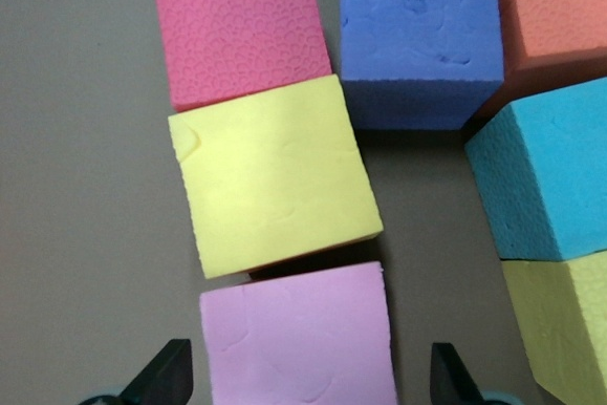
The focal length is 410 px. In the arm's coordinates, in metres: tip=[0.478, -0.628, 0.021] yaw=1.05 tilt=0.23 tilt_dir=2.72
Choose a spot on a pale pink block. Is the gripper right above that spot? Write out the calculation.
Pale pink block: pixel (301, 372)
Spot straight below the gripper: (313, 363)
Error right in the image ≈ -0.001 m
Error up in the image ≈ 0.004 m
Image right, in the arm's axes = (cos(yaw), sin(yaw)) = (cos(1.05), sin(1.05)) = (0.498, 0.867)
Image up, in the arm's axes = (-sin(yaw), cos(yaw)) = (-0.867, 0.498)
Move = error right × image right + error up × image up = -0.001 × (0.498, 0.867) + 0.004 × (-0.867, 0.498) = (-0.004, 0.001) m
Goal = tip + move = (0.478, -0.628) + (-0.004, 0.001) = (0.474, -0.627) m
Distance to move = √((-0.004)² + 0.001²) = 0.004 m
Lined up (within 0.02 m)? 0.004 < 0.02, so yes
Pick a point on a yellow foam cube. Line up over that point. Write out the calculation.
Yellow foam cube: pixel (274, 173)
Spot straight below the gripper: (313, 363)
Error right in the image ≈ -0.010 m
Error up in the image ≈ 0.072 m
Image right, in the arm's axes = (cos(yaw), sin(yaw)) = (cos(1.05), sin(1.05)) = (0.498, 0.867)
Image up, in the arm's axes = (-sin(yaw), cos(yaw)) = (-0.867, 0.498)
Move = error right × image right + error up × image up = -0.010 × (0.498, 0.867) + 0.072 × (-0.867, 0.498) = (-0.067, 0.027) m
Goal = tip + move = (0.478, -0.628) + (-0.067, 0.027) = (0.411, -0.601) m
Distance to move = √((-0.067)² + 0.027²) = 0.072 m
Lined up before the move (within 0.02 m)? 0.072 ≥ 0.02, so no
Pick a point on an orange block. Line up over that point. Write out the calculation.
Orange block: pixel (585, 17)
Spot straight below the gripper: (313, 363)
Error right in the image ≈ 0.103 m
Error up in the image ≈ 0.125 m
Image right, in the arm's axes = (cos(yaw), sin(yaw)) = (cos(1.05), sin(1.05)) = (0.498, 0.867)
Image up, in the arm's axes = (-sin(yaw), cos(yaw)) = (-0.867, 0.498)
Move = error right × image right + error up × image up = 0.103 × (0.498, 0.867) + 0.125 × (-0.867, 0.498) = (-0.057, 0.152) m
Goal = tip + move = (0.478, -0.628) + (-0.057, 0.152) = (0.421, -0.476) m
Distance to move = √((-0.057)² + 0.152²) = 0.162 m
Lined up before the move (within 0.02 m)? 0.162 ≥ 0.02, so no
